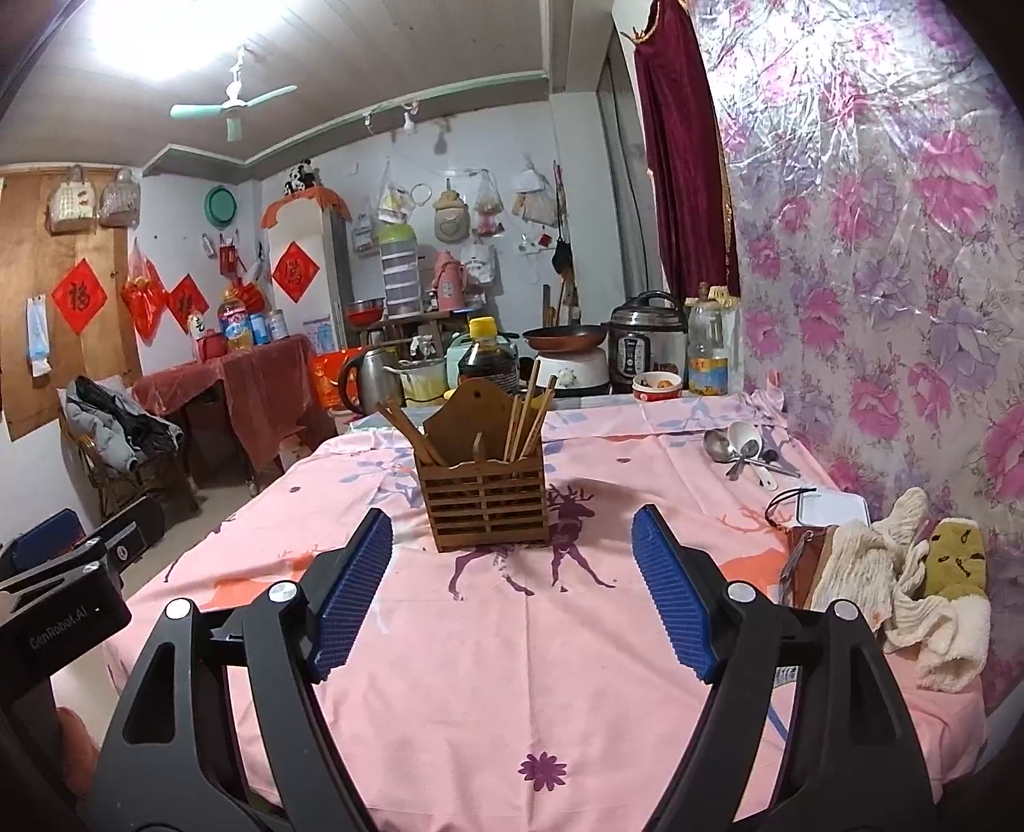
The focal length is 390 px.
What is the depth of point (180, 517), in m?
1.53
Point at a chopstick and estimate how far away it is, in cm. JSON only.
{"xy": [549, 394], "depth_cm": 39.5}
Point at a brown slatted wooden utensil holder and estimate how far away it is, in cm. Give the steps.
Pixel: (492, 501)
Edges: (471, 379), (487, 543)
Span in the image = sqrt((487 - 471)^2 + (543 - 379)^2) = 165 px
Physical span ≈ 20.0 cm
Distance from the camera = focal length * physical span / span in the image = 390 * 20.0 / 165 = 47.3 cm
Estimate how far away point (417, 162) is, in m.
2.38
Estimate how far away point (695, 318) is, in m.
0.89
